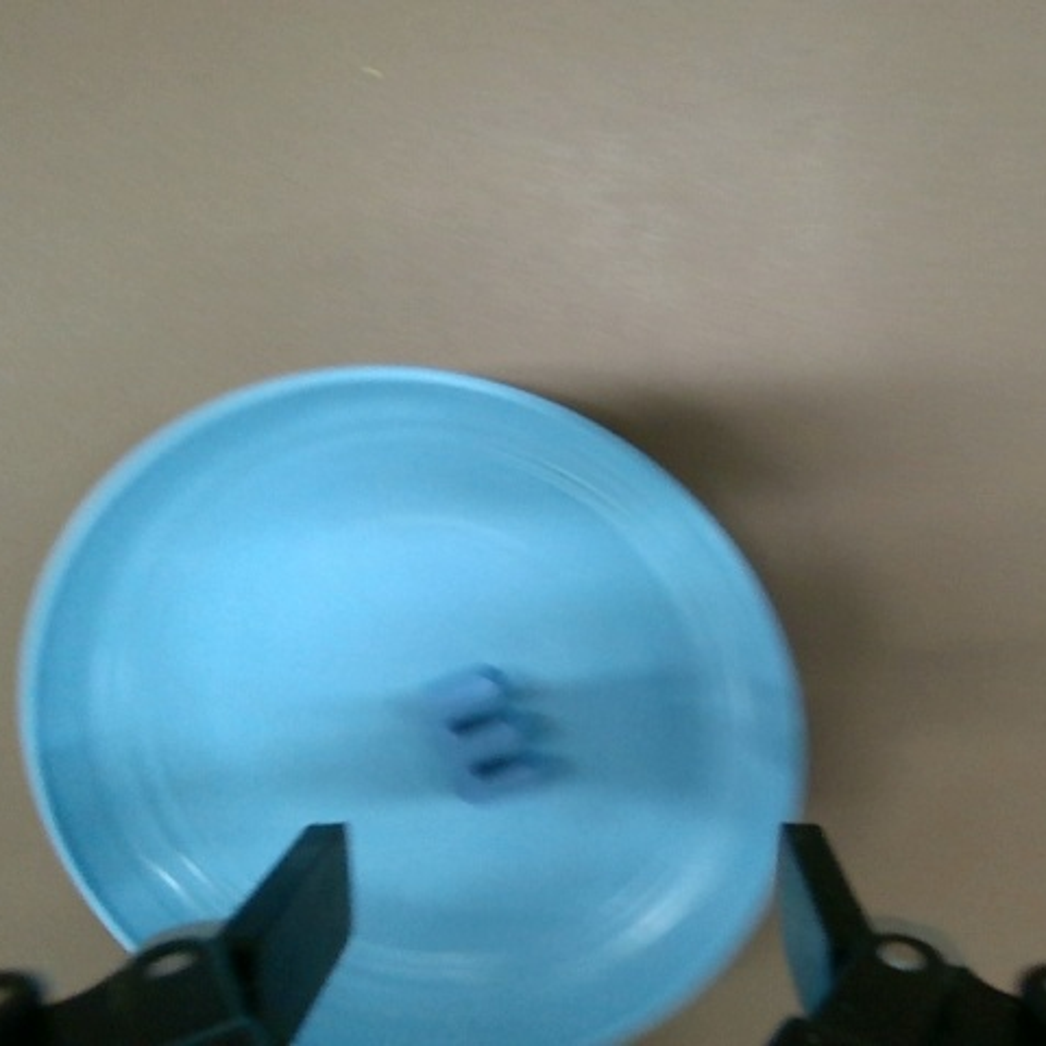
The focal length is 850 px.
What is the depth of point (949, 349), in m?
0.209
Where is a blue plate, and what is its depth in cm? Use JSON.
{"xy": [240, 567], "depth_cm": 22.2}
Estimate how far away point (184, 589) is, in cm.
22.1
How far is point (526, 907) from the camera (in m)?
0.240
